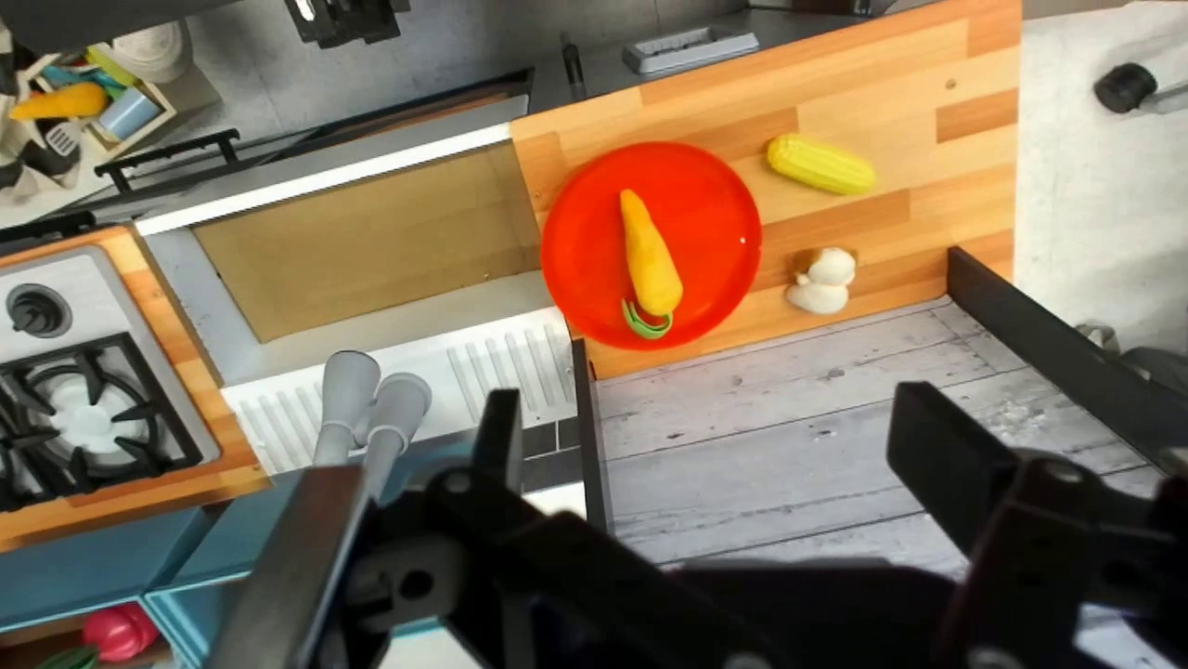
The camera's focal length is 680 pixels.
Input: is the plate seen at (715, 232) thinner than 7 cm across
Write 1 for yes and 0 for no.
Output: 0
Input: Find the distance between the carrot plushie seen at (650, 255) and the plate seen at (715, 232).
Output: Approximately 6.6 cm.
